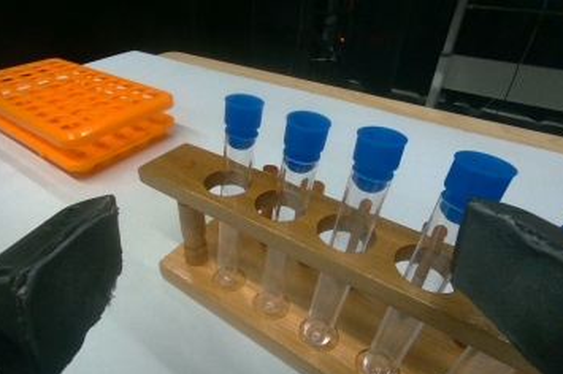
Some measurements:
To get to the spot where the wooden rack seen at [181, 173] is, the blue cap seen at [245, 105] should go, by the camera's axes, 1.2 inches left, 1.0 inches down and 1.2 inches forward.
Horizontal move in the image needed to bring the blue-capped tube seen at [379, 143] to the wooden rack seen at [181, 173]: left.
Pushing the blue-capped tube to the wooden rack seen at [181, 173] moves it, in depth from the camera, farther
